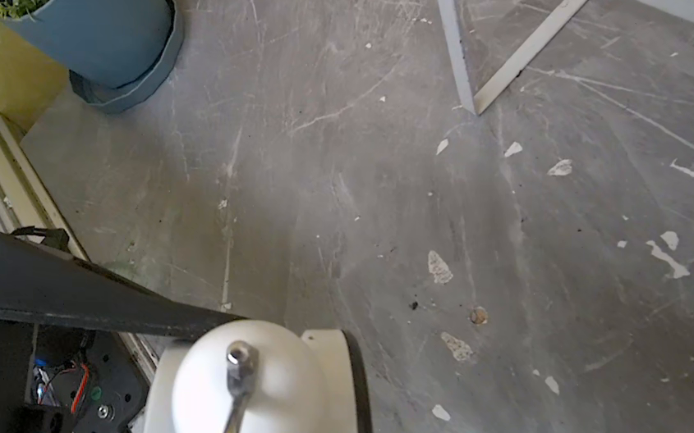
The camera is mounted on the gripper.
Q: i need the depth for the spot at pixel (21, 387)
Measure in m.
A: About 0.129 m.
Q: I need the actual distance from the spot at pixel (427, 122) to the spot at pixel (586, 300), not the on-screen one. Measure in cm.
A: About 14.7 cm.
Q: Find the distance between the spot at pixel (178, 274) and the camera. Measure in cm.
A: About 42.8 cm.
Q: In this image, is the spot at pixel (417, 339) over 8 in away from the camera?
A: Yep.
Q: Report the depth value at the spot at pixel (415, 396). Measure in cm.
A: About 34.8 cm.
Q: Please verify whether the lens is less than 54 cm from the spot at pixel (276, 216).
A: Yep.
